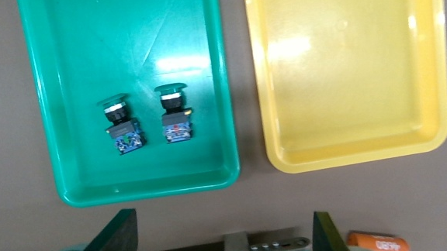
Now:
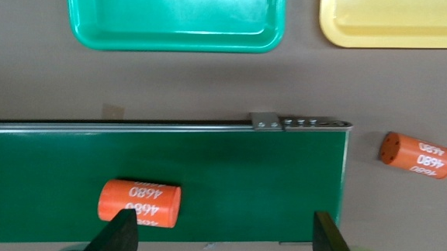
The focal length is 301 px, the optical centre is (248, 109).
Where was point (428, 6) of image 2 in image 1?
[357, 124]
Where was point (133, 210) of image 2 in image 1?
on the gripper
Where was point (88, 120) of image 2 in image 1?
out of view
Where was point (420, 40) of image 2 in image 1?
[355, 156]
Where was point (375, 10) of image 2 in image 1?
[314, 135]
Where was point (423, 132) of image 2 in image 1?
[380, 227]
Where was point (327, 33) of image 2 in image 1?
[276, 165]
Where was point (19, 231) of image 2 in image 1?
out of view
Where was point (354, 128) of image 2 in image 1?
hidden
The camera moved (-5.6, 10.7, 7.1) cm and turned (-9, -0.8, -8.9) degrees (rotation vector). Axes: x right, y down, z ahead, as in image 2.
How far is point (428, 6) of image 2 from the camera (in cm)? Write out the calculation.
Match in image 1: (357, 124)
Lens distortion: small
With the camera's turn undone = (357, 124) rotated by (9, 0.8, 8.9) degrees = (362, 94)
Disparity in y = 94 - 6 = 88 px
Pixels from centre = 94 - 109 = -15 px
Depth = (focal length * move down - pixels from centre * move ahead) / disparity = (301 * 10.7 - (-15) * 7.1) / 88 = (3220.7 - (-106.5)) / 88 = 3327.2 / 88 = 37.8 cm
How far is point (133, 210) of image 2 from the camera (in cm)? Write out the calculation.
Match in image 1: it moves with the camera, so can't triangulate
Estimated depth ≈ 14.6 cm
